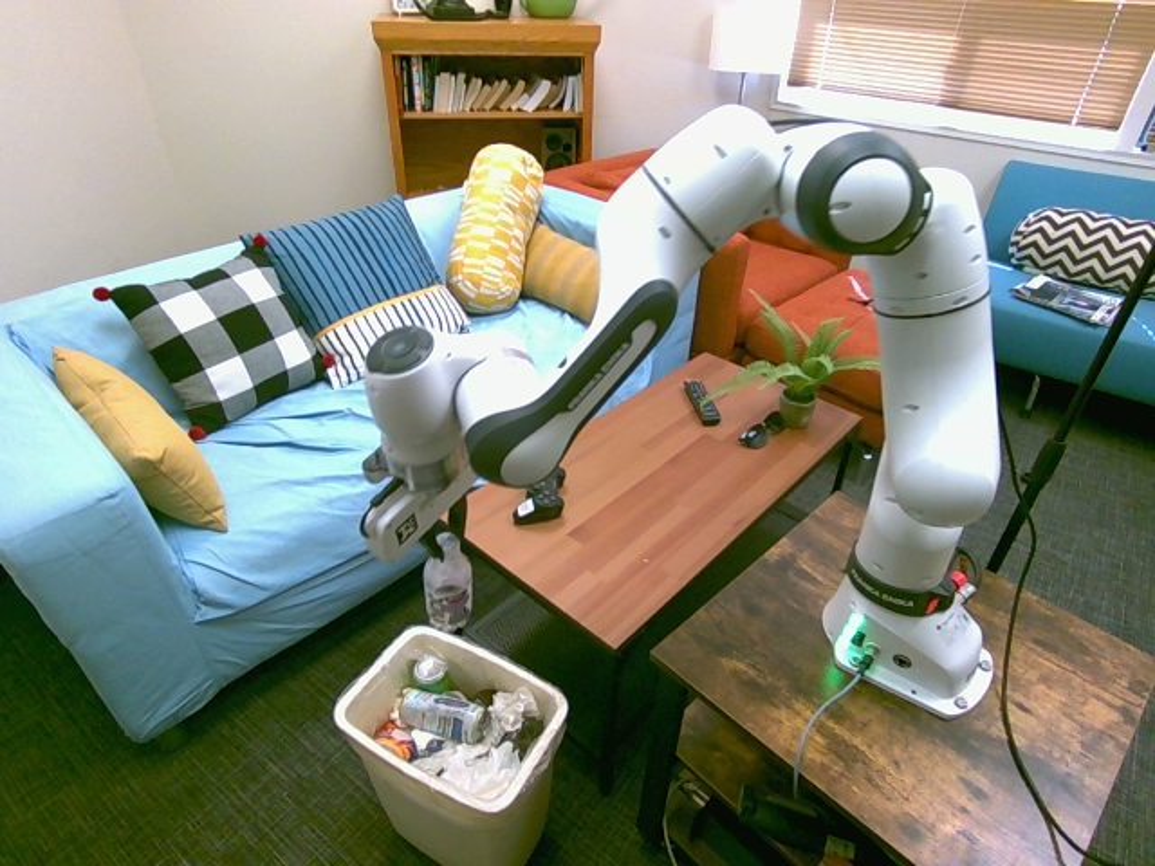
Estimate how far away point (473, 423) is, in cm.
69.5
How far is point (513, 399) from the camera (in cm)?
68.6
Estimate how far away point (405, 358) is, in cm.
68.6
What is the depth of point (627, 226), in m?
0.649
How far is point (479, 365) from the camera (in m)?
0.728
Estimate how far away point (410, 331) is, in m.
0.710
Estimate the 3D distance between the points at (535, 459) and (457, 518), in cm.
28.1
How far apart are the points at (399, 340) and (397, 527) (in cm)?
22.0
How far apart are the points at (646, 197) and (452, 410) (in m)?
0.287
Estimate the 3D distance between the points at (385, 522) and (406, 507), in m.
0.029
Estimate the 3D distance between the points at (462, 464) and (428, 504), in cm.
6.7
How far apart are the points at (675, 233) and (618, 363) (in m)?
0.126
